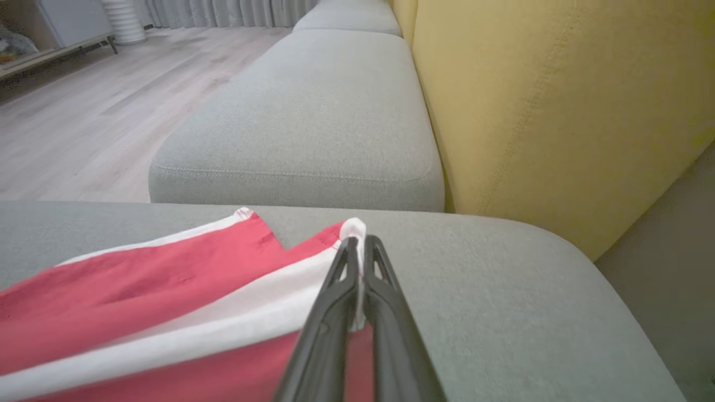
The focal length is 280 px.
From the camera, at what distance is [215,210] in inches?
13.48

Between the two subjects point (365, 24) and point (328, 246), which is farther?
point (365, 24)

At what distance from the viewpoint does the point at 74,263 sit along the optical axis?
23.9 centimetres

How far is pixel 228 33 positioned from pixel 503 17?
3143 mm

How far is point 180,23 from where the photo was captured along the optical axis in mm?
2869

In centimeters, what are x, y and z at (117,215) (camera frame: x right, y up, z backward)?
(-29.4, 1.0, -32.8)

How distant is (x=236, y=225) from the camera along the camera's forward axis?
12.25 inches

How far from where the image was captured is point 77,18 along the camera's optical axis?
180.4cm

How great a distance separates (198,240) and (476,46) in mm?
535

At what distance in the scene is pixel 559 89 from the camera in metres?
0.323

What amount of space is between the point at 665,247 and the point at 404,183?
44.1cm

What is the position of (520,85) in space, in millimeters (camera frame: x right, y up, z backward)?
(212, 181, -354)

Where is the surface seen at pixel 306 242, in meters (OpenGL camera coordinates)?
(-0.055, -0.020, -0.291)

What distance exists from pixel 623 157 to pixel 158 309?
56.0 centimetres

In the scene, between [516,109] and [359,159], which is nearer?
[516,109]

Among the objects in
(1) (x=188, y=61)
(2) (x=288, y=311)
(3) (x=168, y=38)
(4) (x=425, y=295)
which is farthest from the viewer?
(3) (x=168, y=38)

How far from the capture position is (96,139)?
119.7cm

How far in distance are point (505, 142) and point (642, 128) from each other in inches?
6.24

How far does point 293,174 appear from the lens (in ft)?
1.526

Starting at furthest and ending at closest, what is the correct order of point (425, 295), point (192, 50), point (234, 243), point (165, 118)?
point (192, 50) > point (165, 118) > point (234, 243) > point (425, 295)

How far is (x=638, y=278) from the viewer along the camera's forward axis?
47.4 cm

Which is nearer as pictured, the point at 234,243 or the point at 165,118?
the point at 234,243

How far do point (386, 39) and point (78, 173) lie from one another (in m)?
1.312
